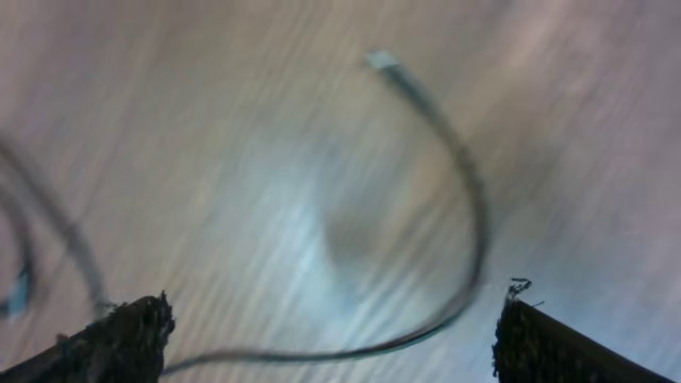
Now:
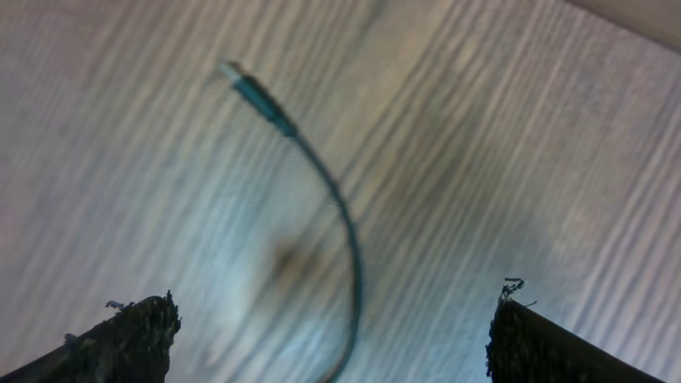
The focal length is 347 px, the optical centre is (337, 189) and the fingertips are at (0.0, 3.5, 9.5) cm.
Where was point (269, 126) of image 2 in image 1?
[403, 102]
